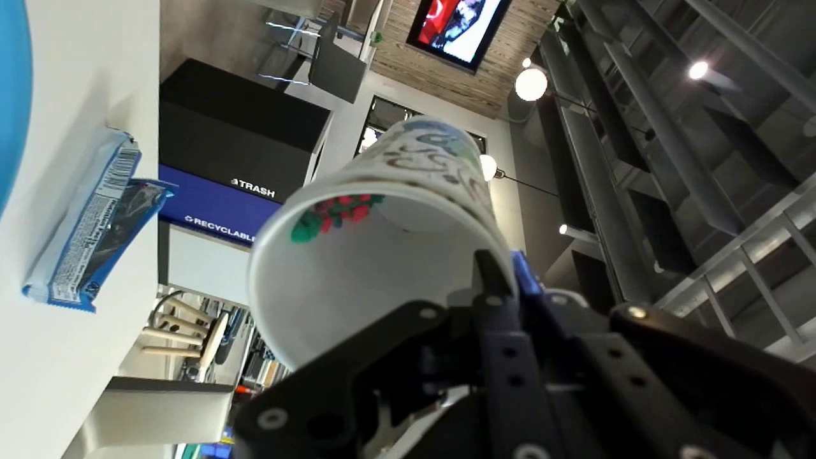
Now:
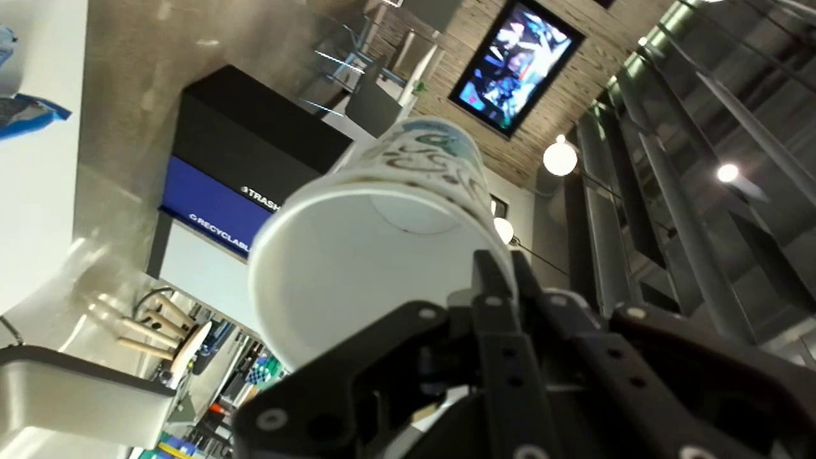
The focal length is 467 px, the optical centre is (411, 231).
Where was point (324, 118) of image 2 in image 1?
[286, 90]
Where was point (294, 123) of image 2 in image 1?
[269, 105]
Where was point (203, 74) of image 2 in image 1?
[164, 74]
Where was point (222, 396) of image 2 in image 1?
[244, 378]
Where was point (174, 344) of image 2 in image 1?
[195, 341]
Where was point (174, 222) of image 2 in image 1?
[172, 227]
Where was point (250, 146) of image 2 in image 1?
[232, 138]
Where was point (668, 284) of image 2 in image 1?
[654, 186]
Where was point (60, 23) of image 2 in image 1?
[142, 107]
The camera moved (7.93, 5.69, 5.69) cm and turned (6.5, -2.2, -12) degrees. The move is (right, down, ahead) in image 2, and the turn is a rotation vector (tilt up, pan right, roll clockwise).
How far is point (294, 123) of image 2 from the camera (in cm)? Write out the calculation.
Match in image 1: (269, 105)
Lens distortion: small
With the camera's turn undone = (269, 105) rotated by (-6.5, 2.2, 12) degrees = (314, 137)
Parallax in x = 314 - 294 = 20 px
Pixels from centre = 314 - 411 = -97 px
Depth = (focal length * move right - pixels from centre * move ahead) / parallax = (467 * 7.93 - (-97) * 5.69) / 20 = (3703.31 - (-551.93)) / 20 = 4255.24 / 20 = 212.8 cm
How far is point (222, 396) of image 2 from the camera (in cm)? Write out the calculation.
Match in image 1: (244, 378)
Lens distortion: small
With the camera's turn undone = (244, 378) rotated by (-6.5, 2.2, 12) degrees = (225, 398)
Parallax in x = 225 - 222 = 3 px, too small to triangulate
Depth by eye ~ 555.5 cm
